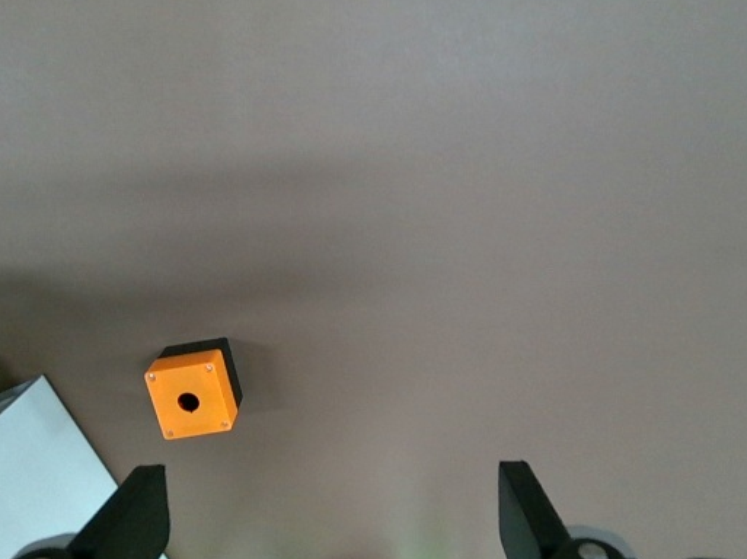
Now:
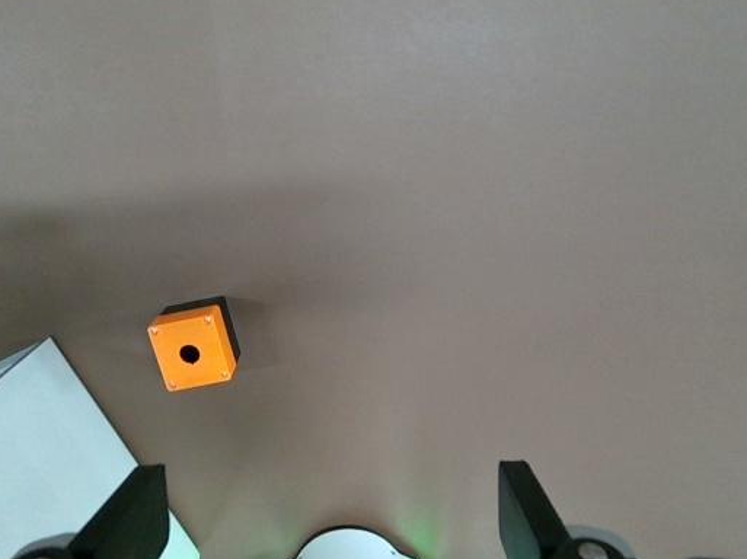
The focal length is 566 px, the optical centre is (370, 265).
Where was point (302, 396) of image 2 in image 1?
[306, 442]
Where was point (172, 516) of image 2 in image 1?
out of view
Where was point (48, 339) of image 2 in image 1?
[41, 378]
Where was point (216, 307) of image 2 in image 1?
[217, 352]
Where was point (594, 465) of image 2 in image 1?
[611, 519]
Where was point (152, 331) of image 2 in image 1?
[149, 376]
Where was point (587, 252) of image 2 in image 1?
[611, 301]
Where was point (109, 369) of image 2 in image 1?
[105, 409]
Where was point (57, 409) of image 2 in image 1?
[47, 456]
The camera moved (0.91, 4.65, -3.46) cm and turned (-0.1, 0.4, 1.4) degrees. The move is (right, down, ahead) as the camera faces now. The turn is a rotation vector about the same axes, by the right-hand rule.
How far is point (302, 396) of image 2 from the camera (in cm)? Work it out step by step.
Same point in image 1: (306, 442)
Lens distortion: small
With the camera's turn undone = (306, 442) rotated by (0.1, -0.4, -1.4) degrees = (306, 443)
Parallax in y = 443 - 396 = 47 px
Pixels from centre = 443 - 265 = 178 px
Depth = (focal length × move down - pixels from centre × move ahead) / parallax = (566 × 4.65 - 178 × (-3.46)) / 47 = (2631.9 - (-615.88)) / 47 = 3247.78 / 47 = 69.1 cm
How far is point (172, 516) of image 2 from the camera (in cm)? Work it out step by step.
Same point in image 1: out of view, so can't triangulate
Estimated depth ≈ 73.3 cm
